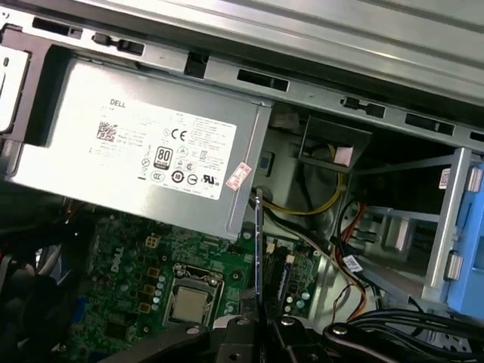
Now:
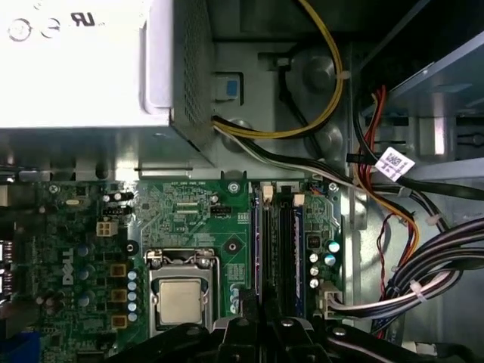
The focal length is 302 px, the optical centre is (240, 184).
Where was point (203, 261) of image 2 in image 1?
[212, 281]
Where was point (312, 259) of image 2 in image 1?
[288, 300]
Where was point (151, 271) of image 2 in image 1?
[175, 279]
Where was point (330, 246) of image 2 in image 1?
[303, 294]
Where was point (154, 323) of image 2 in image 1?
[168, 315]
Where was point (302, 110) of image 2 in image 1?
[309, 193]
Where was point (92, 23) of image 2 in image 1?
[213, 182]
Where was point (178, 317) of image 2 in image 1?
[186, 315]
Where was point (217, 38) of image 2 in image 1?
hidden
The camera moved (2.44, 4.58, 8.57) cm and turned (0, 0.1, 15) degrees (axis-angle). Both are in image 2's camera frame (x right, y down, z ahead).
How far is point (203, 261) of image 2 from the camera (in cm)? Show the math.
Match in image 1: (212, 281)
Lens distortion: small
Corrected for the turn = (212, 281) rotated by (0, -0.1, -15) degrees = (238, 285)
Parallax in x = 238 - 203 = 35 px
Pixels from centre = 238 - 240 = -2 px
Depth = (focal length * move right - pixels from centre * move ahead) / parallax = (302 * 2.44 - (-2) * 8.57) / 35 = (736.88 - (-17.14)) / 35 = 754.02 / 35 = 21.5 cm
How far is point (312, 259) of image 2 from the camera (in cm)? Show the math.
Match in image 1: (288, 300)
Lens distortion: small
Corrected for the turn = (288, 300) rotated by (0, -0.1, -15) degrees = (316, 284)
Parallax in y = 284 - 259 = 25 px
Pixels from centre = 284 - 184 = 100 px
Depth = (focal length * move down - pixels from centre * move ahead) / parallax = (302 * 4.58 - 100 * 8.57) / 25 = (1383.16 - 857) / 25 = 526.16 / 25 = 21.0 cm
